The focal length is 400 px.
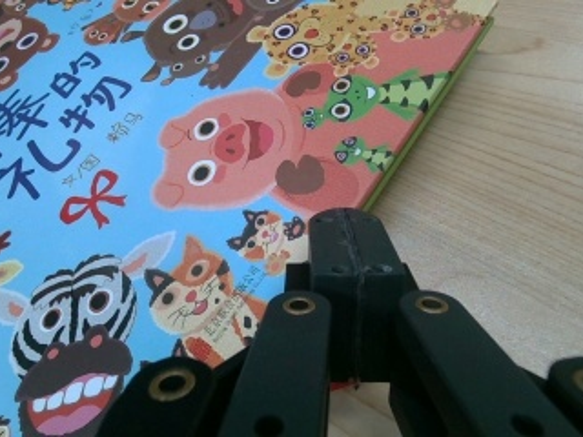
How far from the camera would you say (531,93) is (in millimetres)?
136

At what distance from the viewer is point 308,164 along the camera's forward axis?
113mm

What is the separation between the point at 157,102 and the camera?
161 mm

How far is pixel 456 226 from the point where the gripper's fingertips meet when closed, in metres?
0.039

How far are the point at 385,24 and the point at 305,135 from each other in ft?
0.190

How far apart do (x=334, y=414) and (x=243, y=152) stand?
0.266 feet

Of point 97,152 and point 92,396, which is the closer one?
point 92,396

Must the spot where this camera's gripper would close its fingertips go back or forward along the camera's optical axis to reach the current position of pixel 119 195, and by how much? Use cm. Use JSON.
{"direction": "forward", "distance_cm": 3.2}

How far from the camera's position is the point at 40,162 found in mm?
163

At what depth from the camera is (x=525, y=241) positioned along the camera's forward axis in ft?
0.373

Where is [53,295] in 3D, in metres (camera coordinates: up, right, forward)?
(-0.025, -0.077, 0.131)

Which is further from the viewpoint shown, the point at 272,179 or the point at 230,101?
the point at 230,101

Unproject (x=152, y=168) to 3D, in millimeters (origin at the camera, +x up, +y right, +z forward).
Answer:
(18, -50, 146)

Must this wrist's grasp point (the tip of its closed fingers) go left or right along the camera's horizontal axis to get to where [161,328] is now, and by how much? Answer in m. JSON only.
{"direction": "left", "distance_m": 0.046}

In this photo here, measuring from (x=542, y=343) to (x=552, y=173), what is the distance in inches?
2.11

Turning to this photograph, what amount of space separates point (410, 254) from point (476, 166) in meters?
0.038

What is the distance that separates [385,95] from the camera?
13.0cm

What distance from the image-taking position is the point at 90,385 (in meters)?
0.098

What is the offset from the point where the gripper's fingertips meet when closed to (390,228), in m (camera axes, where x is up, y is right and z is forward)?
(0.003, 0.018, 0.015)

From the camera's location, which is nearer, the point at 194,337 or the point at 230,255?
the point at 194,337

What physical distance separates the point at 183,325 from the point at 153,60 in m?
0.128

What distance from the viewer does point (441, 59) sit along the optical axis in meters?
0.133

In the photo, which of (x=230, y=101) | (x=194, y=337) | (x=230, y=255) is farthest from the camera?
(x=230, y=101)

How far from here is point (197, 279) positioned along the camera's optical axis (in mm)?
120

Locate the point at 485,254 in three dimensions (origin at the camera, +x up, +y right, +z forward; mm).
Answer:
(-11, 58, 115)

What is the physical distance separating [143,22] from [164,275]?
0.437 feet

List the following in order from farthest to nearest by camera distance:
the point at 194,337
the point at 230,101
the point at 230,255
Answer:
the point at 230,101, the point at 230,255, the point at 194,337
